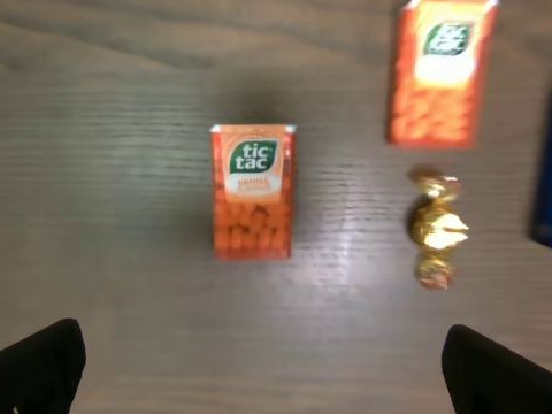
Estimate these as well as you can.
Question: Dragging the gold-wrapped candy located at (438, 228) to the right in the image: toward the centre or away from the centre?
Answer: Away from the centre

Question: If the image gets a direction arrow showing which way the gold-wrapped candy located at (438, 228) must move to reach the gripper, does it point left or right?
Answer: Left

